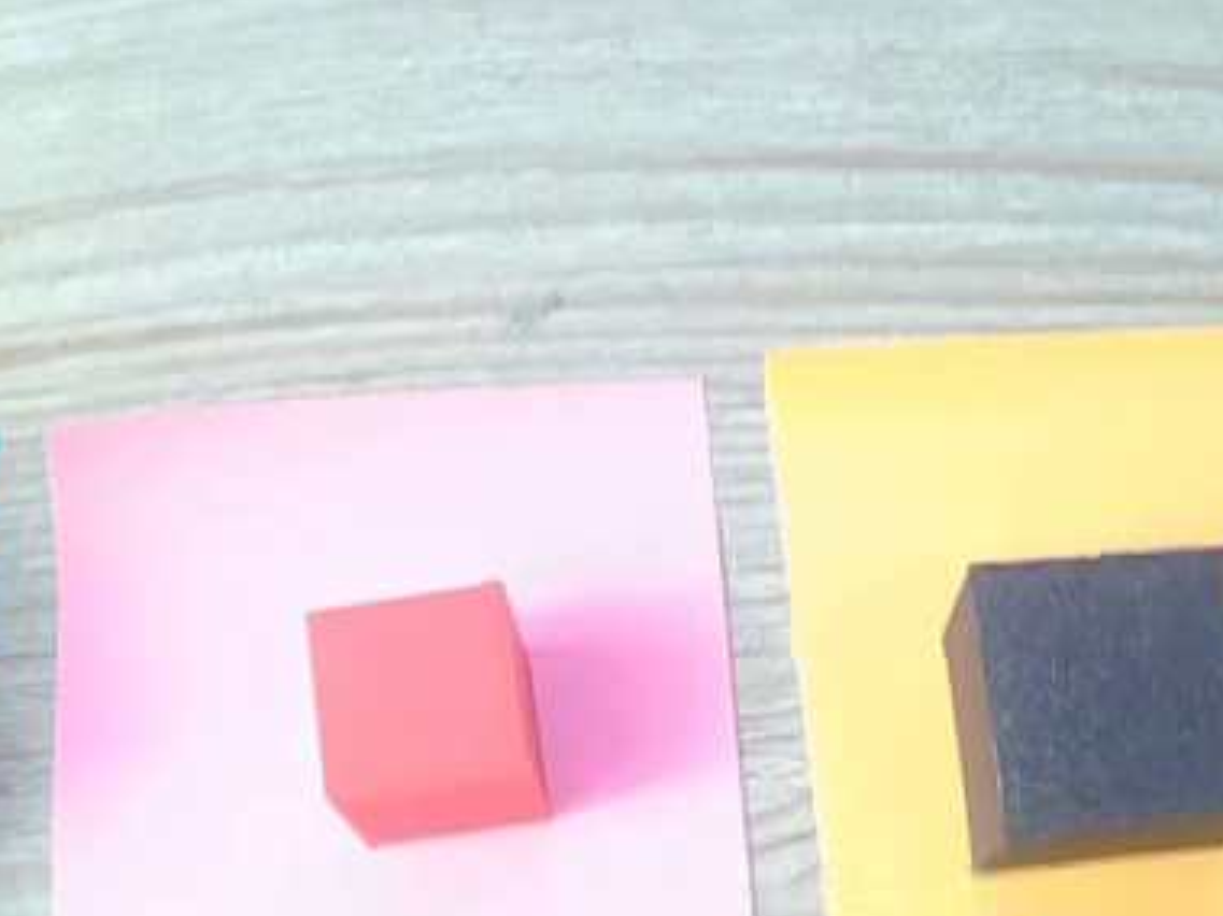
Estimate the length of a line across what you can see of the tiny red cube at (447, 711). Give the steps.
Real span ≈ 4.1 cm
Edge pixels: (320, 732), (534, 698)
Span in pixels = √((534 - 320)² + (732 - 698)²) = 217 px
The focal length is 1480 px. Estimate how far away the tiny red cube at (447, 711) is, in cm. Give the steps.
Distance from the camera = focal length × real span / span in pixels = 1480 × 4.1 / 217 = 28.0 cm
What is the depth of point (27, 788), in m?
0.296
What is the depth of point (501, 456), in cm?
32.3
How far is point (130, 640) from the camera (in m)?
0.308
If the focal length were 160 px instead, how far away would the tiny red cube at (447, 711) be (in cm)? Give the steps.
Distance from the camera = focal length × real span / span in pixels = 160 × 4.1 / 217 = 3.0 cm
